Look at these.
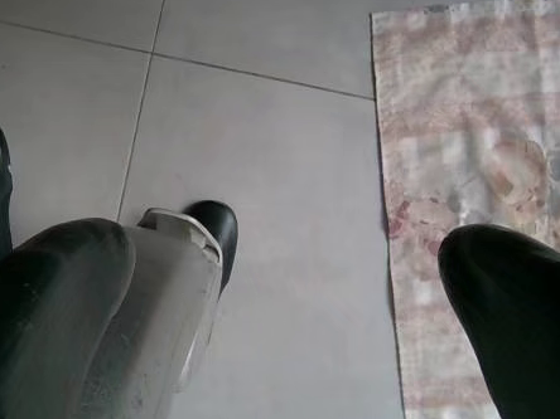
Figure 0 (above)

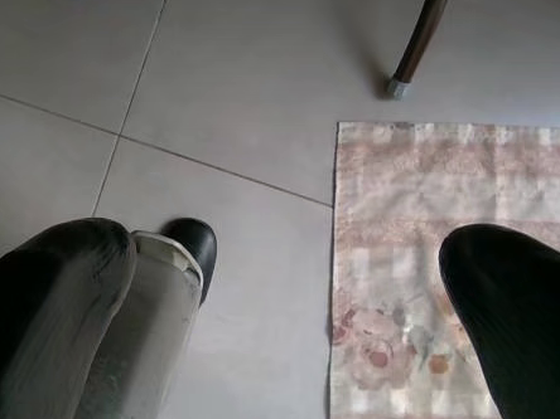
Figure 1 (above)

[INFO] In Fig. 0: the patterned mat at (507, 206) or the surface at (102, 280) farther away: patterned mat at (507, 206)
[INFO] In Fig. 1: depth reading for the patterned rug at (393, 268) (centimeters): 66.4
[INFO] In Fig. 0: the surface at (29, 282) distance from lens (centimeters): 6.6
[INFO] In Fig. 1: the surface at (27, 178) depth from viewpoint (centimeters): 62.6
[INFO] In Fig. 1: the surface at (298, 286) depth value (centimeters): 65.6
